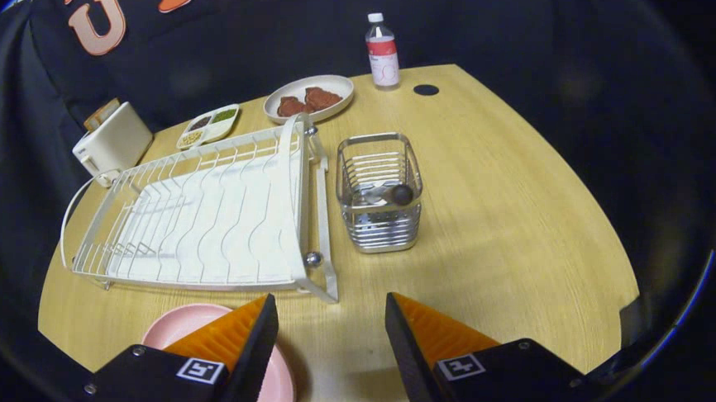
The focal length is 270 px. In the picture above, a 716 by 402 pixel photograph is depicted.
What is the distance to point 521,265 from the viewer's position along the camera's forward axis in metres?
0.23

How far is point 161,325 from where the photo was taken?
205mm

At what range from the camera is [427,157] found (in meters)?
0.36

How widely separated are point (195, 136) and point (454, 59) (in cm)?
68.7

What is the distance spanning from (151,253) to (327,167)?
0.994 ft

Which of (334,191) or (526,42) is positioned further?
(526,42)

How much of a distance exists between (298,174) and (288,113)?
0.29m

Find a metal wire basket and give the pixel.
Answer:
(379, 192)

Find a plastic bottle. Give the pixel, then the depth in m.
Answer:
[382,52], 0.439 m

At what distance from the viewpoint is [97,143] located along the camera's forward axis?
0.37m

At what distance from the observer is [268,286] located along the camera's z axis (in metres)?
0.21

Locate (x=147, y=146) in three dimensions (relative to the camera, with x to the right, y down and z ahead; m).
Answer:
(-0.558, -0.164, 0.550)

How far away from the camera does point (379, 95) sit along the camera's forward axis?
505mm

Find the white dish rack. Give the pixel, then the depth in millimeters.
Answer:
[204,217], 339 millimeters

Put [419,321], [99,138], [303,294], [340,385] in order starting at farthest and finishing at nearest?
[99,138] → [303,294] → [340,385] → [419,321]

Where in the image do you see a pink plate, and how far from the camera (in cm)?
(179, 324), 21.6 cm

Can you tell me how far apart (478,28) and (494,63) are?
0.13 m

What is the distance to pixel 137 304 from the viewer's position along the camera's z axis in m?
0.25

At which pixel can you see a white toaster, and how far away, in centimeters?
[113,140], 41.5 centimeters

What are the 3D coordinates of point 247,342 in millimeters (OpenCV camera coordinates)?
(-43, 68, 90)

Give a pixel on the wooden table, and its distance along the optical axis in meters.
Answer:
[518, 229], 0.259 meters

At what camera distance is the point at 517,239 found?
0.25 metres
